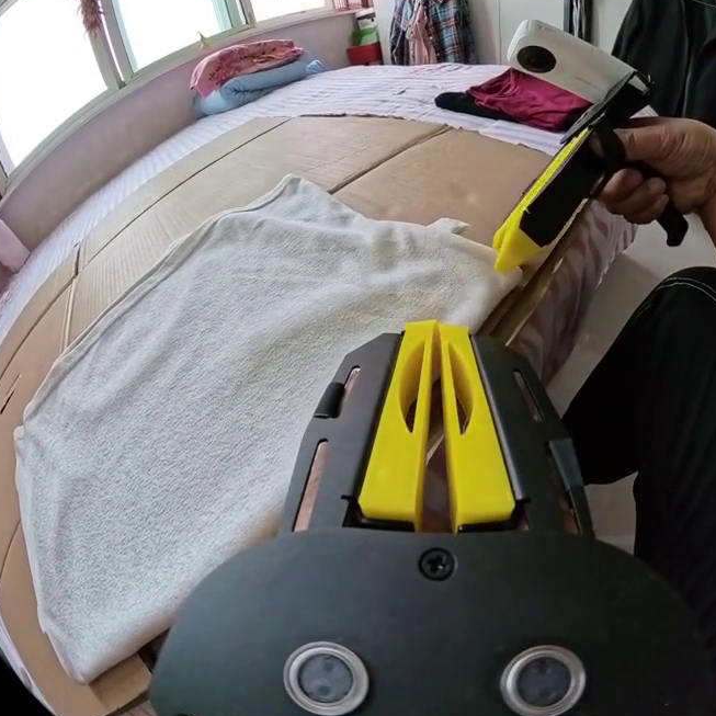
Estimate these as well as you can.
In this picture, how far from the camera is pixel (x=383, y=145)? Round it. around 23 in
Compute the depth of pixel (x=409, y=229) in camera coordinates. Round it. around 14 in
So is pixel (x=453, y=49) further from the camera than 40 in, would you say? yes
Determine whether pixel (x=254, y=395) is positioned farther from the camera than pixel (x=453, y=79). no
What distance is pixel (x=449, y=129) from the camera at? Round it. around 23 in
